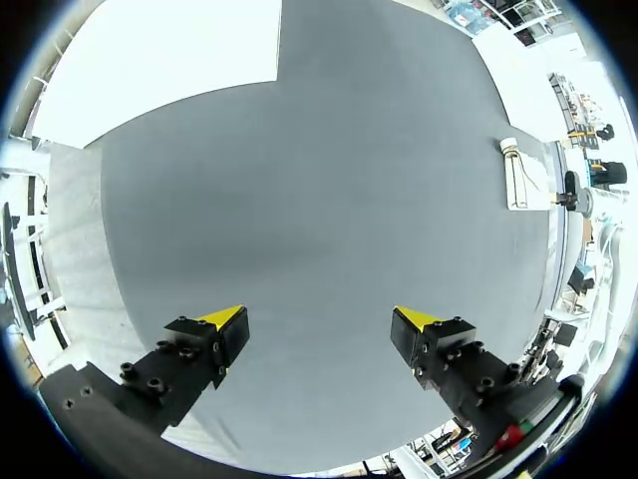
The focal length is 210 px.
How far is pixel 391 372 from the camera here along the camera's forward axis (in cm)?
31.8

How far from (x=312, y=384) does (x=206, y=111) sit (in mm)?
441

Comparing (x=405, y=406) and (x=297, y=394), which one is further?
(x=405, y=406)

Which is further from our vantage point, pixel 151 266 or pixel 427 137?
pixel 427 137

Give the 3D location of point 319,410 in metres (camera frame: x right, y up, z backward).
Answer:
(0.001, -0.328, -0.302)

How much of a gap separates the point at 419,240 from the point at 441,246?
1.99 inches

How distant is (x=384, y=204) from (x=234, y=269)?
21.4 centimetres

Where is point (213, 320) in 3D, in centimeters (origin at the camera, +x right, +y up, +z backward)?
(-5.0, -3.9, -8.6)

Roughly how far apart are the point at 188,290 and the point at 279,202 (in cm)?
17.1

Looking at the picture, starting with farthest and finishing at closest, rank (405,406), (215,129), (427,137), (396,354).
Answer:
(405,406) → (396,354) → (427,137) → (215,129)

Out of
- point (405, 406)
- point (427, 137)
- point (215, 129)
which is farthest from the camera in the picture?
point (405, 406)

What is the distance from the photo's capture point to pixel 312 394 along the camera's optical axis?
0.293m

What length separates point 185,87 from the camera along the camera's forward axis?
173 millimetres

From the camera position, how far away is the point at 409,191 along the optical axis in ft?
0.922

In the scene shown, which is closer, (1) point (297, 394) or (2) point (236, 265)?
(2) point (236, 265)

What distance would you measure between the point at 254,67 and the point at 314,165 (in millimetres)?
149

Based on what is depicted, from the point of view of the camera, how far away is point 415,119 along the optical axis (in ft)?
0.892

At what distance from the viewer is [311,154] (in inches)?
9.83

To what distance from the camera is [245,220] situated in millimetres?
244

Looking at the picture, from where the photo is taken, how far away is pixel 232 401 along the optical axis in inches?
10.56

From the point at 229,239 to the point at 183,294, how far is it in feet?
0.346

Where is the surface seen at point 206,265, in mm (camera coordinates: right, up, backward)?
(-142, -36, -240)

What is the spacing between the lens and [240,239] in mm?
246
